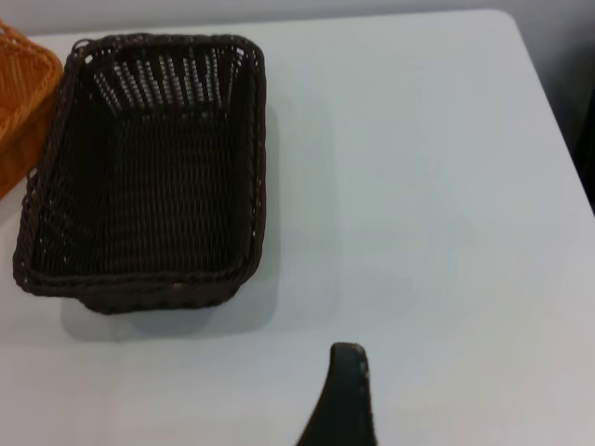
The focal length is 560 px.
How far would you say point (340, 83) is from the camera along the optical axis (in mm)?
672

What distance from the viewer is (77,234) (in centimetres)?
54.9

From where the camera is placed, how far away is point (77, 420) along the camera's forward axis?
0.476 m

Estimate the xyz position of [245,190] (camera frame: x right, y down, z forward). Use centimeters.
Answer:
(-4.2, -3.4, 50.5)

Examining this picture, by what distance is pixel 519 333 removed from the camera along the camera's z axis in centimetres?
49.5

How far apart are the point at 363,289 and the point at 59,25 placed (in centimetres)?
56.9

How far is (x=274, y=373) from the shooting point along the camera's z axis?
487 millimetres

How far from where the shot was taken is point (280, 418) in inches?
18.38

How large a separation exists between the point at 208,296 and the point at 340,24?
42.8 cm

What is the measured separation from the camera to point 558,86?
3.026 feet

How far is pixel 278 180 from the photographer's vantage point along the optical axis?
598 mm

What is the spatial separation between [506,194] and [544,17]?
1.233 feet

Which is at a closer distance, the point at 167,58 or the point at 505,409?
the point at 505,409

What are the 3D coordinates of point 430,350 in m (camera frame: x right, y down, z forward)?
(0.119, 0.106, 0.490)

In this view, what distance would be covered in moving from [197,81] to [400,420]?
414 millimetres

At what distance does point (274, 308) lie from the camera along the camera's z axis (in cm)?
51.9

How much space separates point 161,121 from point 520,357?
450 millimetres

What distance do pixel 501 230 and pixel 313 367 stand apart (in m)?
0.227

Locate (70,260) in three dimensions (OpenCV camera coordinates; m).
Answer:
(-0.209, 0.031, 0.535)
